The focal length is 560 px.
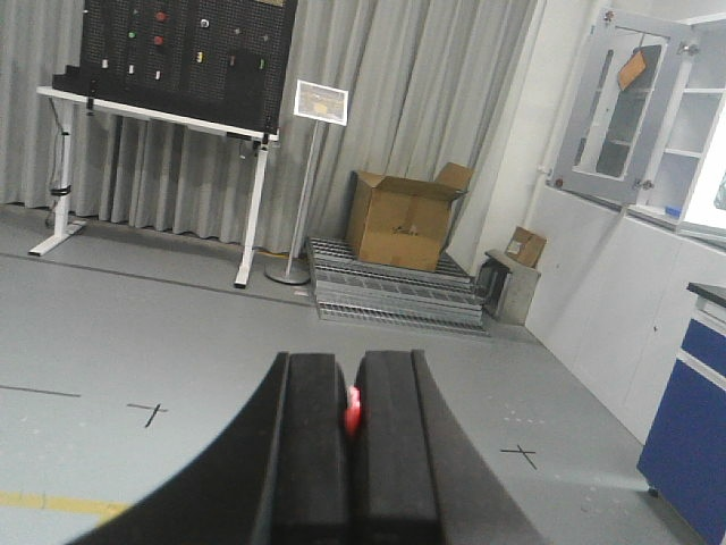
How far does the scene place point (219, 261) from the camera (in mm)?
3352

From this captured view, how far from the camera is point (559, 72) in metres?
3.578

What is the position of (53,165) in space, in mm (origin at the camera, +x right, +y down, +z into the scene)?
(-1823, -509, 3454)

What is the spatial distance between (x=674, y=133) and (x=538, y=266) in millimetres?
1073

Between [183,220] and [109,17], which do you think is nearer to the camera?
[109,17]

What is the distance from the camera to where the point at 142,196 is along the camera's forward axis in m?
3.512

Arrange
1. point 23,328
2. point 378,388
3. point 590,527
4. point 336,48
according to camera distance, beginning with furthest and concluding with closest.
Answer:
point 336,48, point 23,328, point 590,527, point 378,388

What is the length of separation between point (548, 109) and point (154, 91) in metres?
2.402

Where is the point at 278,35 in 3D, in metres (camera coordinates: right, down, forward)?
(-0.358, -1.048, 2.771)

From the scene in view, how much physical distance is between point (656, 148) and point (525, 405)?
1.351 metres

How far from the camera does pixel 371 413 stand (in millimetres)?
99

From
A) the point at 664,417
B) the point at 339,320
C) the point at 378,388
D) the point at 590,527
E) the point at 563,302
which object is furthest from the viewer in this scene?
the point at 563,302

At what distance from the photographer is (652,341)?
239.1 cm

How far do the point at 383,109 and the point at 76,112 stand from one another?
5.940ft

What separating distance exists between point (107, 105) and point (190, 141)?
0.749 metres

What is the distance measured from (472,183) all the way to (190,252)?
1.918 m

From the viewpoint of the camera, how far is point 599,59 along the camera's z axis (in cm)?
252.8

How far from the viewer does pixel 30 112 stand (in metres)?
3.342

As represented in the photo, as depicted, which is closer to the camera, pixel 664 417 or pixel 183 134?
pixel 664 417

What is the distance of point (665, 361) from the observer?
90.77 inches

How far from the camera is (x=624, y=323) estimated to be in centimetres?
258.5

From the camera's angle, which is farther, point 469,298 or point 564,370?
point 469,298

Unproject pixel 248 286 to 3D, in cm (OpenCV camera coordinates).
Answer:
(-56.4, 21.3, 308.7)
